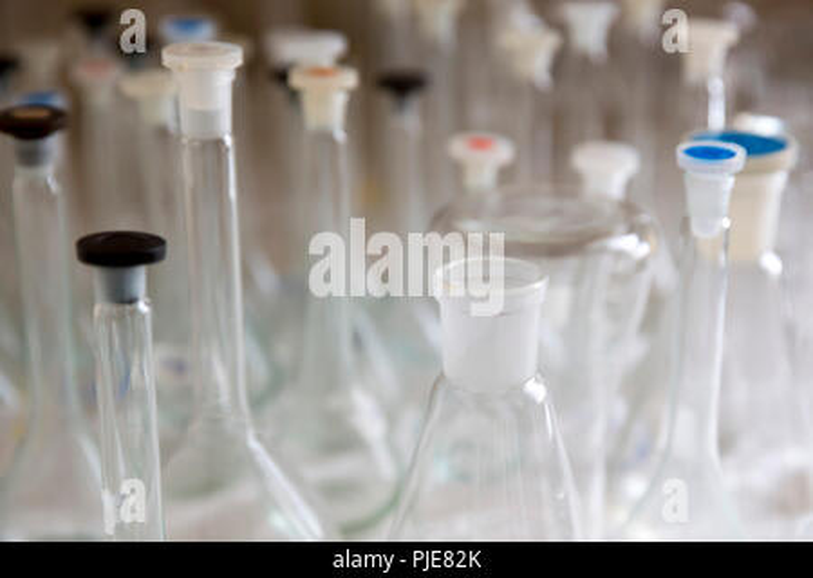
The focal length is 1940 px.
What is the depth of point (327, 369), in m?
0.751
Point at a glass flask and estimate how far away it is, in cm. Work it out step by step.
Location: (221, 418)
Edge pixels: (196, 42), (235, 537)
Apparent size = sqrt((235 - 196)**2 + (537 - 42)**2) = 497 px
Real size ~ 16.3 cm
Distance from the camera = focal length * real size / apparent size = 1940 * 16.3 / 497 = 63.6 cm
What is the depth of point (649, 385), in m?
0.746
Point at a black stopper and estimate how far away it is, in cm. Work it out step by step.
Location: (121, 250)
Edge pixels: (76, 250), (165, 248)
Apparent size = sqrt((165 - 76)**2 + (250 - 248)**2) = 89 px
Real size ~ 2.5 cm
Distance from the camera = focal length * real size / apparent size = 1940 * 2.5 / 89 = 54.5 cm
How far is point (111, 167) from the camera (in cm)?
87.4
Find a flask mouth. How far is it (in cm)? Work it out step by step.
Location: (490, 286)
Edge pixels: (434, 284), (546, 286)
Apparent size = sqrt((546 - 434)**2 + (286 - 284)**2) = 112 px
Real size ~ 3.3 cm
Distance from the camera = focal length * real size / apparent size = 1940 * 3.3 / 112 = 57.2 cm
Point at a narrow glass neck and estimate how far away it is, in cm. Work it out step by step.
Location: (214, 277)
Edge pixels: (206, 139), (221, 418)
Apparent size = sqrt((221 - 206)**2 + (418 - 139)**2) = 279 px
Real size ~ 8.9 cm
Distance from the camera = focal length * real size / apparent size = 1940 * 8.9 / 279 = 61.9 cm
